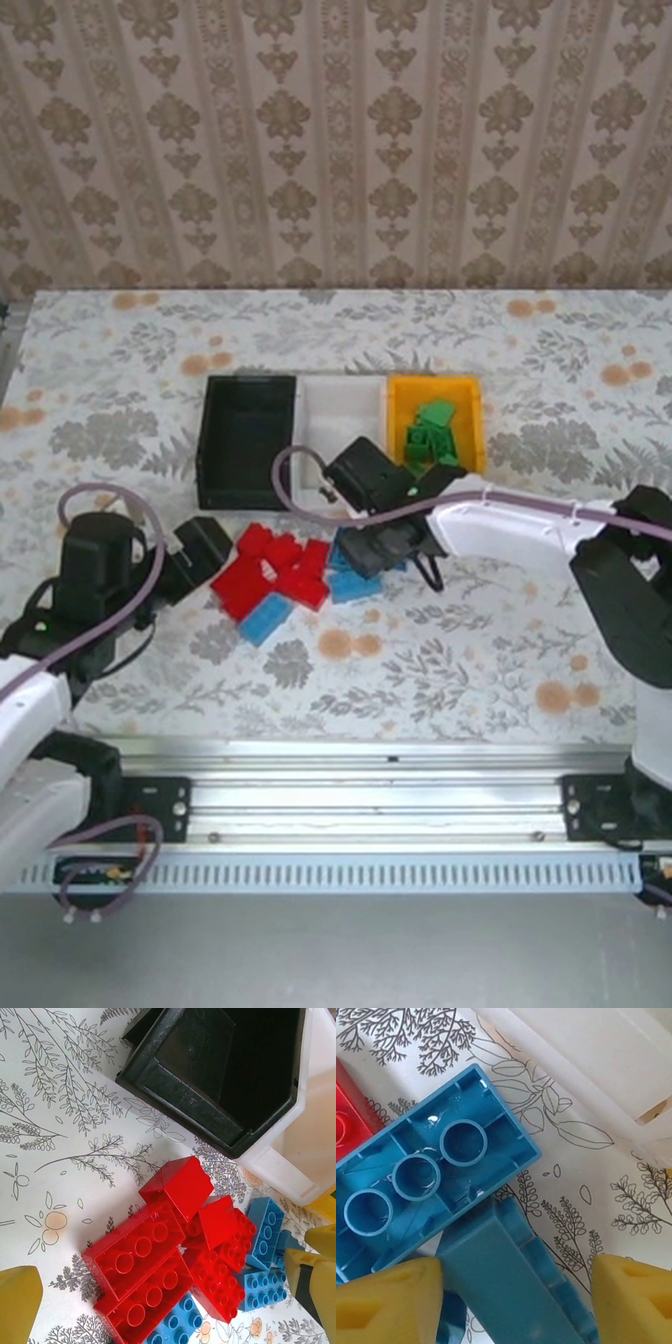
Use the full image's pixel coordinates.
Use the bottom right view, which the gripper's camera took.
The left-right offset of the upturned blue brick seen at (x=413, y=1177) with respect to the end effector is 0.029m left.
Aiming the end effector at the upturned blue brick seen at (x=413, y=1177) requires, in the camera image, a move up.
Measured from the camera, the upturned blue brick seen at (x=413, y=1177) is 0.101m away.
